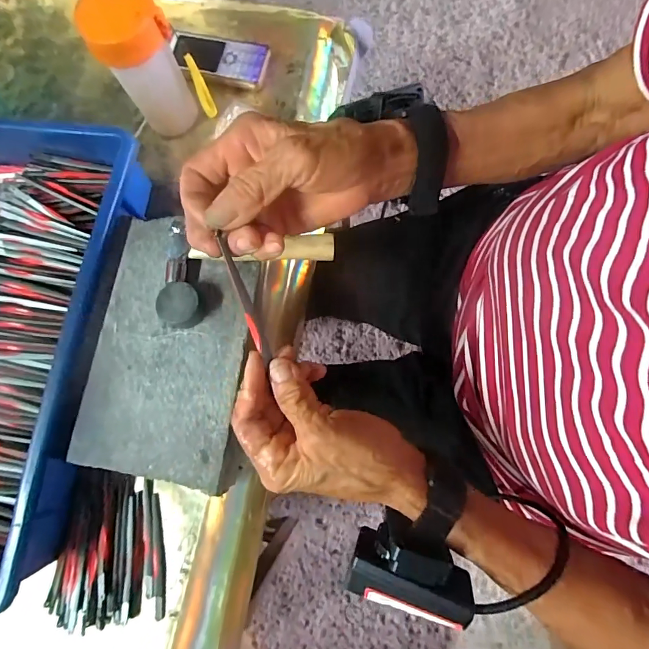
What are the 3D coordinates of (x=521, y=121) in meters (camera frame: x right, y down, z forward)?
(0.133, -0.137, 0.269)

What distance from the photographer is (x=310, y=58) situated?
48.5 cm

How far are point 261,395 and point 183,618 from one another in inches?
10.03

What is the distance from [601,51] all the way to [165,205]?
1.258 meters

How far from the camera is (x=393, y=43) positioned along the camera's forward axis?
3.756ft

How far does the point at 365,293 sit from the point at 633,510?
33.8 cm

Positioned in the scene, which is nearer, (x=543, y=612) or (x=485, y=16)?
(x=543, y=612)

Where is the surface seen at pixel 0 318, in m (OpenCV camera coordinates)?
(-0.298, -0.006, 0.367)

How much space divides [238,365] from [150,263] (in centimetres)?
13.2

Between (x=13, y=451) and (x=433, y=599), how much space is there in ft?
1.217

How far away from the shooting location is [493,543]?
8.91 inches

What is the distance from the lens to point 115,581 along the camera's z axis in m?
0.344

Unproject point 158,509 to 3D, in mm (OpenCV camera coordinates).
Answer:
(-156, 174, 374)

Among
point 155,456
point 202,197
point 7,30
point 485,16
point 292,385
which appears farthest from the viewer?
point 485,16

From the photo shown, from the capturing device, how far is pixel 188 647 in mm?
345

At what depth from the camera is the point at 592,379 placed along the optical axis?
216 millimetres

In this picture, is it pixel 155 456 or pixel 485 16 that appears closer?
pixel 155 456

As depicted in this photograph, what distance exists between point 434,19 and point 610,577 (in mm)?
1382

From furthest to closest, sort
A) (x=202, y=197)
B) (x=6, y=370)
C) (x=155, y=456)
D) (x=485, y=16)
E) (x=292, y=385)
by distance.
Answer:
(x=485, y=16)
(x=6, y=370)
(x=155, y=456)
(x=292, y=385)
(x=202, y=197)

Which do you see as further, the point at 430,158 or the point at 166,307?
the point at 166,307

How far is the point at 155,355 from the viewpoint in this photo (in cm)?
35.1

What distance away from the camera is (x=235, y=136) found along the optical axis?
0.216 m

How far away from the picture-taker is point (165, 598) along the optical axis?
353 millimetres
